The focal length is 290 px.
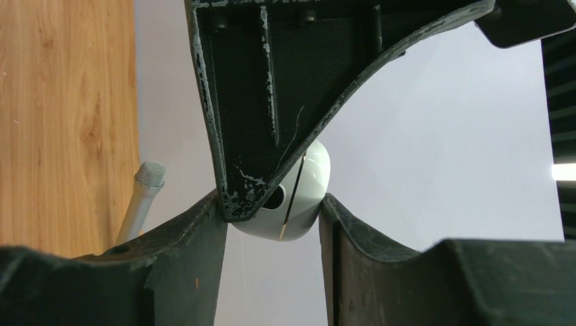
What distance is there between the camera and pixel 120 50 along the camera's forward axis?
649 mm

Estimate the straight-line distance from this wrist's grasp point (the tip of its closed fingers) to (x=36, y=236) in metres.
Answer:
0.455

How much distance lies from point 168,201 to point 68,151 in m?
0.248

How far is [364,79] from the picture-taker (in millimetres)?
103

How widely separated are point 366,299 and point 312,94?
6.9 centimetres

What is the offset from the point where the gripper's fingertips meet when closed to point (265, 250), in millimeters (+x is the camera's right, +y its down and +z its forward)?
(-38, 187, 516)

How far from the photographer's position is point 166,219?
0.686 metres

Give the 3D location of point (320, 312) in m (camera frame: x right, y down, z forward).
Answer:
(0.080, 0.338, 0.647)

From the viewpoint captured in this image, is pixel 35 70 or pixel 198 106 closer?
pixel 35 70

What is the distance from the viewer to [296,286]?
0.655m

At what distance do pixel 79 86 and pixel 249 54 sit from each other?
56.1 cm

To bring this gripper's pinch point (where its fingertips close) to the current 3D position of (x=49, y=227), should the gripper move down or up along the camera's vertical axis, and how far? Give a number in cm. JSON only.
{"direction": "down", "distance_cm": 8.4}

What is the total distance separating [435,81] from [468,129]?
0.130 metres

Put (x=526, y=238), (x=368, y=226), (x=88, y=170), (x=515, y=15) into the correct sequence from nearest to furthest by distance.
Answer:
1. (x=368, y=226)
2. (x=515, y=15)
3. (x=88, y=170)
4. (x=526, y=238)

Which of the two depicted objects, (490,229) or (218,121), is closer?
(218,121)

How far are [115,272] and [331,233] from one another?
0.070 meters

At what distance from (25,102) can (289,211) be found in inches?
19.25

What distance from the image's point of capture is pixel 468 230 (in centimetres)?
63.6

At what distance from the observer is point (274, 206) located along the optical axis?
125 mm

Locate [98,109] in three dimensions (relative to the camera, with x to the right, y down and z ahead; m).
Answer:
(-0.365, -0.101, 0.566)

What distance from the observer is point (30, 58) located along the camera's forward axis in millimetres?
432

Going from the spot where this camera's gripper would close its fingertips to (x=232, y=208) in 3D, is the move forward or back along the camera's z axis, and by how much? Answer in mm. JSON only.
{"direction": "back", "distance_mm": 35}

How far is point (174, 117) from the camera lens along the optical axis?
69.7 centimetres

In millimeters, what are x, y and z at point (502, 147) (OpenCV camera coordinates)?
(481, -30, 639)

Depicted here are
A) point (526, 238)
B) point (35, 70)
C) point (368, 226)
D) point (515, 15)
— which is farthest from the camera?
point (526, 238)

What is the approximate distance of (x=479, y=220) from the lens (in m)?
0.635

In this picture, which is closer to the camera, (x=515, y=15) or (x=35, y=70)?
(x=515, y=15)
